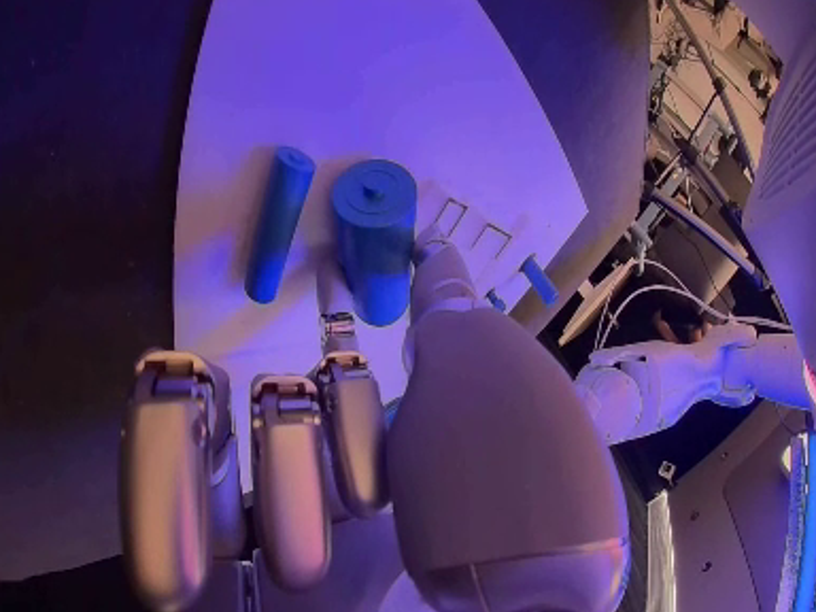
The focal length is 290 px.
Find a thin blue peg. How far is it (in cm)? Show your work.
Location: (279, 219)
Endpoints: (259, 300), (297, 149)
Apparent size = sqrt((297 - 259)^2 + (300 - 149)^2) = 156 px
Physical size ≈ 4.9 cm
Depth = focal length * physical size / apparent size = 290 * 4.9 / 156 = 9.1 cm
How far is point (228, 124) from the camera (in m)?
0.07
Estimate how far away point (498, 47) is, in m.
0.10
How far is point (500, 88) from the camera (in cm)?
11.8
